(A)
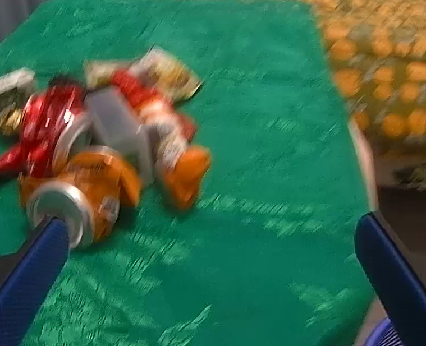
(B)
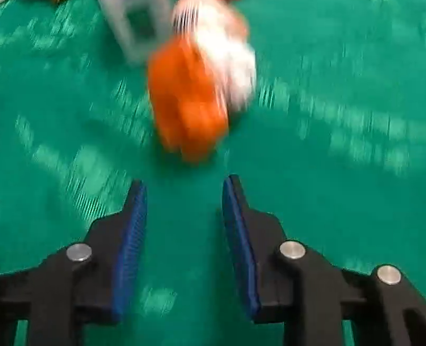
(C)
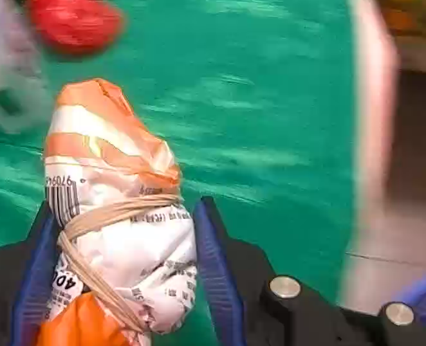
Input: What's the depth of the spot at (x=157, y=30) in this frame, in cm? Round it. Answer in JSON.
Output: {"estimate_cm": 26}
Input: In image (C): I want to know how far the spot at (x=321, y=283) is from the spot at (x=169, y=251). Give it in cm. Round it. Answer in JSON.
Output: {"estimate_cm": 8}
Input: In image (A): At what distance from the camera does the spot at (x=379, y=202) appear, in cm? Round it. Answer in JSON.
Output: {"estimate_cm": 87}
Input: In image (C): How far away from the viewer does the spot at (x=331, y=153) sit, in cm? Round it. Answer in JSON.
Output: {"estimate_cm": 19}
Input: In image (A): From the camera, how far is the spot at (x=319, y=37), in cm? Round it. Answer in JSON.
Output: {"estimate_cm": 58}
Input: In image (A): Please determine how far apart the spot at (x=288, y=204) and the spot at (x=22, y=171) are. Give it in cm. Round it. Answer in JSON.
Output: {"estimate_cm": 25}
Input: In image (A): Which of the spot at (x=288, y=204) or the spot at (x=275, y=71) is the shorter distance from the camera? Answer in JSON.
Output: {"estimate": "spot at (x=288, y=204)"}
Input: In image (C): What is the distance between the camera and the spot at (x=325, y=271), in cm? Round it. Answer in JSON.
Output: {"estimate_cm": 16}
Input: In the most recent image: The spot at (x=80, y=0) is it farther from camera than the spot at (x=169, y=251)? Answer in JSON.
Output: {"estimate": true}
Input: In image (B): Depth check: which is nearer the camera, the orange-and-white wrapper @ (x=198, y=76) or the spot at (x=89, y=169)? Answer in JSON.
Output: {"estimate": "orange-and-white wrapper @ (x=198, y=76)"}
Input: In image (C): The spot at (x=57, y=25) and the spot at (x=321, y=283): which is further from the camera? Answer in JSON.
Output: {"estimate": "spot at (x=57, y=25)"}
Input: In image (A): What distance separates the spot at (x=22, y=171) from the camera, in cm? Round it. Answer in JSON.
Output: {"estimate_cm": 30}
